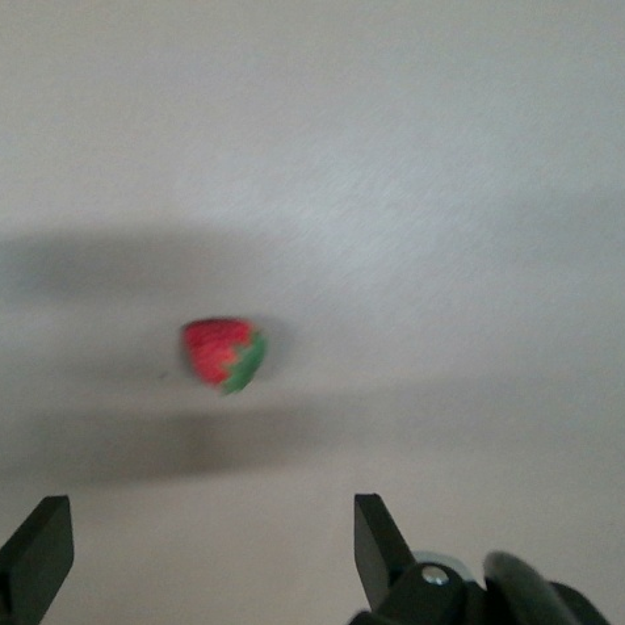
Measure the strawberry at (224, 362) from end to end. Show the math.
Actual size ≈ 3.2 cm
Opposite edges: (224, 318), (224, 393)
Size in pixels = 393 − 318 = 75 px
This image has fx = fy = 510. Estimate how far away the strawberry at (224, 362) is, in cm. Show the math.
Depth = focal length × actual size / size in pixels = 510 × 3.2 / 75 = 21.8 cm
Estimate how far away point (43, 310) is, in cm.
23.1
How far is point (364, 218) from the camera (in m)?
0.23
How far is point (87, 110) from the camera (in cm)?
22.0
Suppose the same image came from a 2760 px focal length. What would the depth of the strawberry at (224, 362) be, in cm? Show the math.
Depth = focal length × actual size / size in pixels = 2760 × 3.2 / 75 = 117.8 cm
